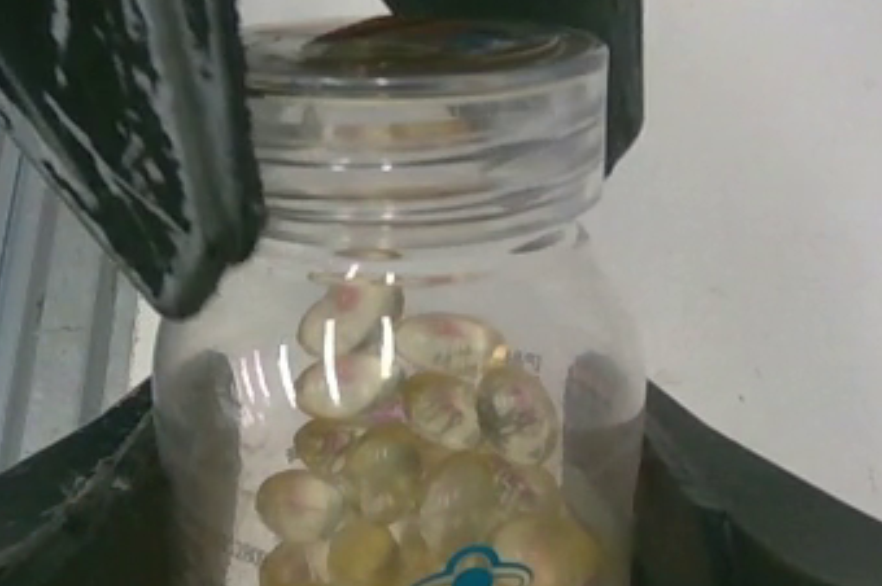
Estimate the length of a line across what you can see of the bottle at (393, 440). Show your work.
Physical span: about 4.9 cm
Endpoints: (159, 440), (639, 440)
Span in the image = 639 - 159 = 480 px
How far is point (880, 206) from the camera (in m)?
0.397
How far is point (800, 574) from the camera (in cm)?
6.8
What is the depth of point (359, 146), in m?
0.087
